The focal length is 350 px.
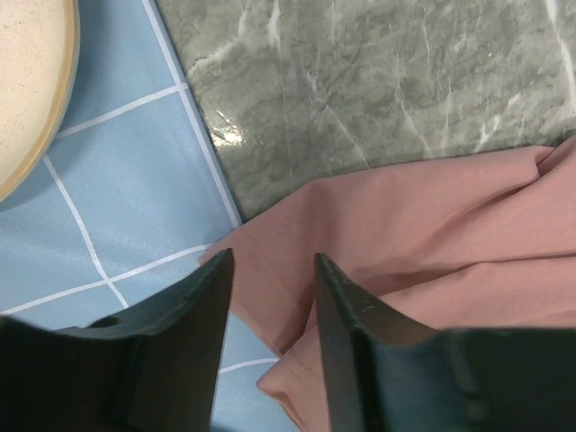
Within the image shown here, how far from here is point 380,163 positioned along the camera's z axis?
198 millimetres

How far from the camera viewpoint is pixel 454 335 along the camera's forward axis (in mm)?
33

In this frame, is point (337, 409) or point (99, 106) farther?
point (99, 106)

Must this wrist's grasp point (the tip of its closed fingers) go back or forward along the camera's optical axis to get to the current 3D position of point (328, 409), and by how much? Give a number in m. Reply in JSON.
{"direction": "back", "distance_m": 0.057}

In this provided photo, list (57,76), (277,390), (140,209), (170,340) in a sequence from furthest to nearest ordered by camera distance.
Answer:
(140,209) → (277,390) → (57,76) → (170,340)

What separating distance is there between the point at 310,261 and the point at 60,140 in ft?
0.480

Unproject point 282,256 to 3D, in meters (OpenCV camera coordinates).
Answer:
(-0.003, 0.021, 0.194)

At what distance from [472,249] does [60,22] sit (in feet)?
0.770

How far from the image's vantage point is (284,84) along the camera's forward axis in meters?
0.183

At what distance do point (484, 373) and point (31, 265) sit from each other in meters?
0.231

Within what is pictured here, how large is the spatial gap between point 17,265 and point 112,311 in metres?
0.057

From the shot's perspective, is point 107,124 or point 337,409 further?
point 107,124

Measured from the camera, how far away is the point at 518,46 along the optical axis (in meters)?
0.186

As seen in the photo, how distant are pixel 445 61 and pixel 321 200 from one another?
9.9cm

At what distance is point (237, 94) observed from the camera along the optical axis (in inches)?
7.20

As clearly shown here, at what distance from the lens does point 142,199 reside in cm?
19.1

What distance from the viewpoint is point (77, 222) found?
0.192m

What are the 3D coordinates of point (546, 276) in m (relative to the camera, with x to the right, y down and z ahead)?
(0.157, 0.035, 0.211)

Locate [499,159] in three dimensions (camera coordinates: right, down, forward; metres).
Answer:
(0.113, -0.031, 0.186)

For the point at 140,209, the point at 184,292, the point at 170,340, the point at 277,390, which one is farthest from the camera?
the point at 140,209

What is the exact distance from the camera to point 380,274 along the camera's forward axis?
0.207m

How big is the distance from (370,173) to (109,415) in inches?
6.60

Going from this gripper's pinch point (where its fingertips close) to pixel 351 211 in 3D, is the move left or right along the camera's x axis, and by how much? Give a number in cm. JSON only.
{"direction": "right", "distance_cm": 4.2}

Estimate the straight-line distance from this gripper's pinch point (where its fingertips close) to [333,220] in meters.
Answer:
0.059

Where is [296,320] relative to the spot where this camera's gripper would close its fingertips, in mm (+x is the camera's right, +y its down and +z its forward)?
(11, 40, 50)

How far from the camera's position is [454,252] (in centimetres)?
21.0

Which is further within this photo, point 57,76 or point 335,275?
point 57,76
